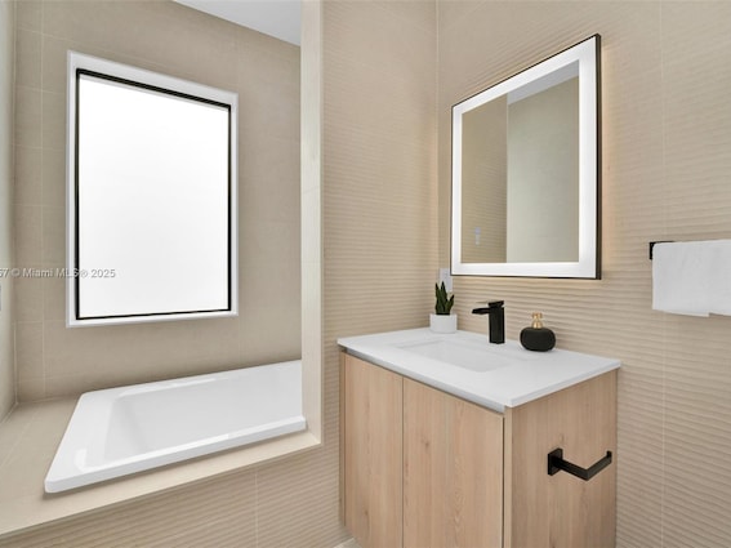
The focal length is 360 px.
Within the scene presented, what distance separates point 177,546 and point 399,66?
2054 mm

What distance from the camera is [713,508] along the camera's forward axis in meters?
0.96

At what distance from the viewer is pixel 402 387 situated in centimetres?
115

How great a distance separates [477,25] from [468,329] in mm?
1357

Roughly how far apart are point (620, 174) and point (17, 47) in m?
2.66

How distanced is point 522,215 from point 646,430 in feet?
2.64

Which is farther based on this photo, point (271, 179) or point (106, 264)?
point (271, 179)

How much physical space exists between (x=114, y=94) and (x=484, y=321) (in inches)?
91.8

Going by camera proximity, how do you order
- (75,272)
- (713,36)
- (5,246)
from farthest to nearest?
(75,272) > (5,246) > (713,36)

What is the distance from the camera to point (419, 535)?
110cm

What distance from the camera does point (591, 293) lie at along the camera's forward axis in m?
1.22

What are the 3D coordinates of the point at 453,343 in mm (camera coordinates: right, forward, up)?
(360, 1484, -287)

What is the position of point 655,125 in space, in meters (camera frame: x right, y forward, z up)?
(0.86, 1.07, 0.44)

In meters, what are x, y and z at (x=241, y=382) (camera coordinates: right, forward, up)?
(-0.75, 2.16, -0.65)

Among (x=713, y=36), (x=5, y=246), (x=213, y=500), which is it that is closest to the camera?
(x=713, y=36)

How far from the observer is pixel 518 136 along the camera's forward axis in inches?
56.3

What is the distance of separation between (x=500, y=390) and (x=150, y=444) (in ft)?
5.89

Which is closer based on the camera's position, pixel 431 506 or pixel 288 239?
pixel 431 506

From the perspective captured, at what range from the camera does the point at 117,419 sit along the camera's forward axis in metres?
1.68

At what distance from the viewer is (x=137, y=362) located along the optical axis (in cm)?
201

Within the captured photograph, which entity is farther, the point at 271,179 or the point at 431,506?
the point at 271,179

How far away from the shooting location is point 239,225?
91.3 inches

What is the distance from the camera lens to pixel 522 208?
142 centimetres
